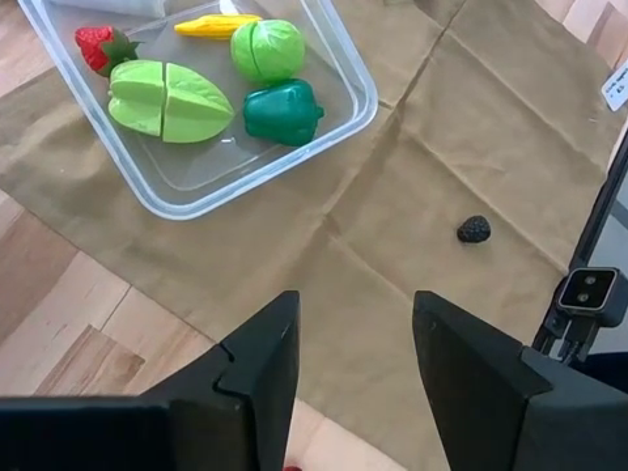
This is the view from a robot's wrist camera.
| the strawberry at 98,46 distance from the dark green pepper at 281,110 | 0.121 m |
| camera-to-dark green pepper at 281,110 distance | 0.297 m |
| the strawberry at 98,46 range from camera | 0.271 m |
